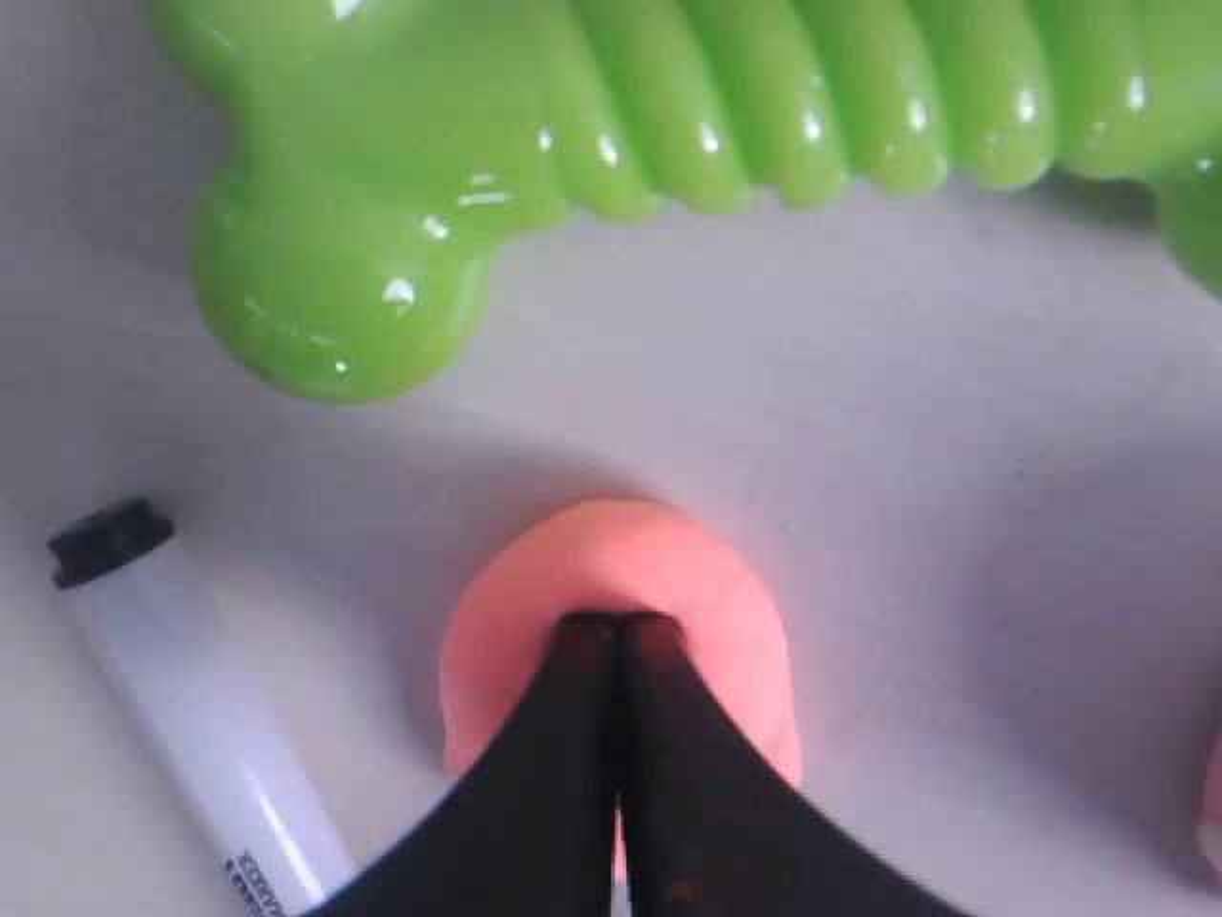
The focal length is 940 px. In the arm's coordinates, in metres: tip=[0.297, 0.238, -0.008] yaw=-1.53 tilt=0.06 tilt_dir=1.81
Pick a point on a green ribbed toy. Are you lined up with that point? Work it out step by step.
Green ribbed toy: at (417, 132)
Going straight down, the gripper lands at: (623, 633)
Gap right in the picture ≈ -0.021 m
Gap up in the picture ≈ 0.067 m
Picture right, in the arm's axes = (cos(yaw), sin(yaw)) = (cos(-1.53), sin(-1.53)) = (0.041, -0.999)
Picture up, in the arm's axes = (-sin(yaw), cos(yaw)) = (0.999, 0.041)
Move = gap right * picture right + gap up * picture up = -0.021 * (0.041, -0.999) + 0.067 * (0.999, 0.041) = (0.066, 0.024) m
Goal = tip + move = (0.297, 0.238) + (0.066, 0.024) = (0.363, 0.262) m
Distance to move = sqrt(0.066^2 + 0.024^2) = 0.070 m
Lined up (within 0.02 m)? 0.070 >= 0.02, so no
